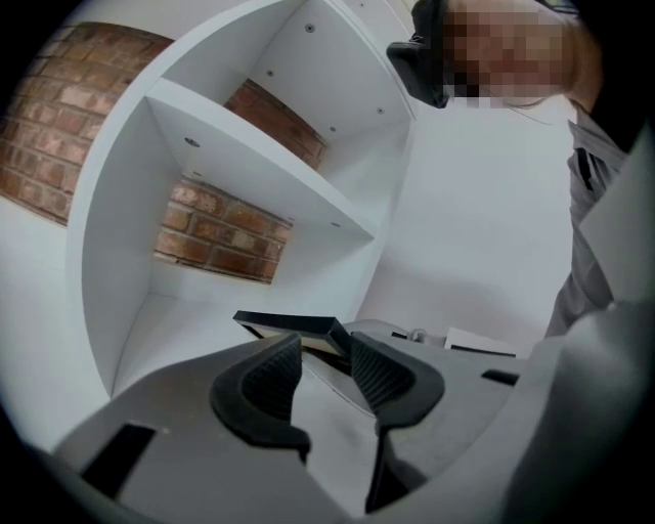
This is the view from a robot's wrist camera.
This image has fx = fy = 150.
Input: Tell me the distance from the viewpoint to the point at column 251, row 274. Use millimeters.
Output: about 407 mm
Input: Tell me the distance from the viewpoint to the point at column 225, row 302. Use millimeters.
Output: about 294 mm
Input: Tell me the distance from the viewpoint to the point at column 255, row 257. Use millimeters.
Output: about 404 mm
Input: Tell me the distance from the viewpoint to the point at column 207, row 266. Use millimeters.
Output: about 325 mm
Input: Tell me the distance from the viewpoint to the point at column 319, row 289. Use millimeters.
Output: about 261 mm
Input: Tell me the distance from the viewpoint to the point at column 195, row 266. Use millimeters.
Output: about 306 mm
